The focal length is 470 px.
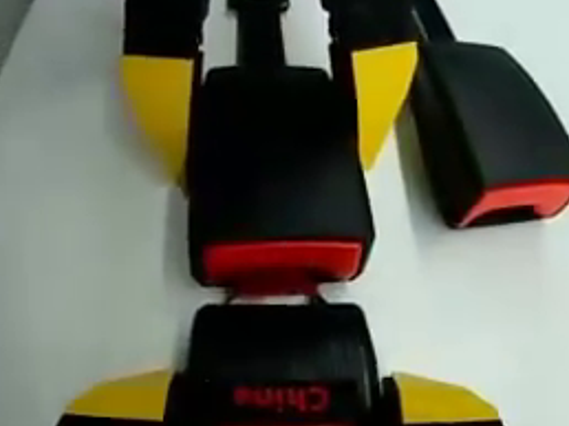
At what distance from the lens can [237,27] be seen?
200mm

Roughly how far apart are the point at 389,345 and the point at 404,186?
61 mm

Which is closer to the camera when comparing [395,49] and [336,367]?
[336,367]

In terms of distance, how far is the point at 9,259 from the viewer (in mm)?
147

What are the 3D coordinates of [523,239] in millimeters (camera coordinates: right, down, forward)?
(94, 13, 169)

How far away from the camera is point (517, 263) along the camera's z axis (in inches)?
6.45

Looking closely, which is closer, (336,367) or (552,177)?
(336,367)

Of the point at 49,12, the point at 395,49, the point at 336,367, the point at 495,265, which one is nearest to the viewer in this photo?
the point at 336,367

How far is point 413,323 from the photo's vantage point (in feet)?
0.50

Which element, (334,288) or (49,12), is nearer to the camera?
(334,288)

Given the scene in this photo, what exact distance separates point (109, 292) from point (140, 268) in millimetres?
13

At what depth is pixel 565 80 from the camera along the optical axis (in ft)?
0.69

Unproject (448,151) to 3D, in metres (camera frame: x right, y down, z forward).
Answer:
(0.057, -0.020, 0.155)

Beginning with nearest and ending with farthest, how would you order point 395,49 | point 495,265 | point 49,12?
point 395,49
point 495,265
point 49,12

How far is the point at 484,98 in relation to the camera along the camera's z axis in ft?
0.52

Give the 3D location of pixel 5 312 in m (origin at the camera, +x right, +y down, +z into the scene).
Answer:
(-0.095, 0.037, 0.139)

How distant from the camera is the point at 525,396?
142mm

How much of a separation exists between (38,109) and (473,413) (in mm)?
187

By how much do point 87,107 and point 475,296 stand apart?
0.17 meters

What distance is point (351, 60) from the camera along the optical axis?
14.1 centimetres

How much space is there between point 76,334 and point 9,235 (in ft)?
0.15

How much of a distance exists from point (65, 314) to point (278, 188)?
8.2 centimetres

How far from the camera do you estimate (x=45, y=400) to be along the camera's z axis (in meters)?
0.13
